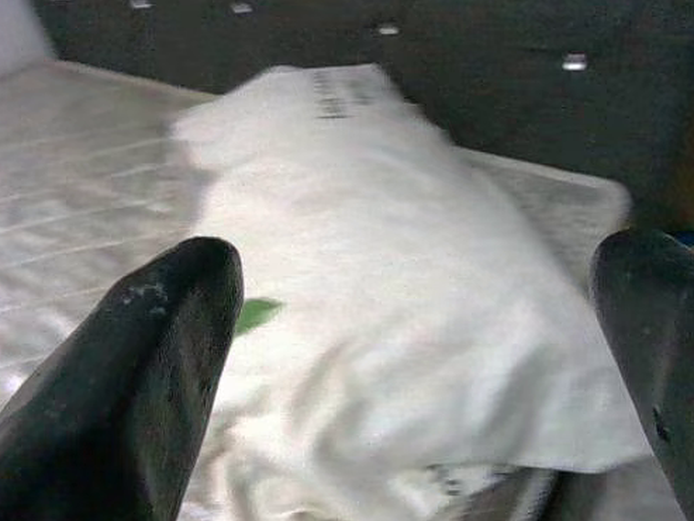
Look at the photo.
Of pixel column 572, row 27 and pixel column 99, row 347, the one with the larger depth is pixel column 572, row 27.
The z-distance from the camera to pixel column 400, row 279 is 44.6cm.
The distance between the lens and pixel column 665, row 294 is 7.6cm.
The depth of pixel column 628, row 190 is 71.0cm.
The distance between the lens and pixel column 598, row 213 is 68.1cm.
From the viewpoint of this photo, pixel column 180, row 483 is 8.0cm away.
